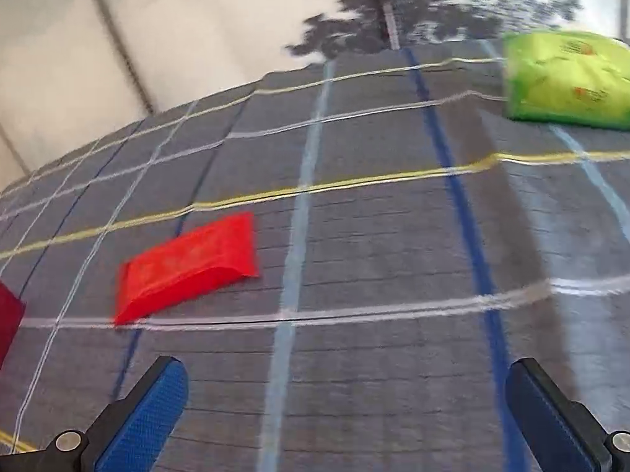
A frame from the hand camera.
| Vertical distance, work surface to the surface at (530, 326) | 0.0 cm |
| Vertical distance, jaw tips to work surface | 4.2 cm |
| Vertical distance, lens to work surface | 15.8 cm |
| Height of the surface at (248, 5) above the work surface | 9.7 cm |
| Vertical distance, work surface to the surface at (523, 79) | 3.8 cm |
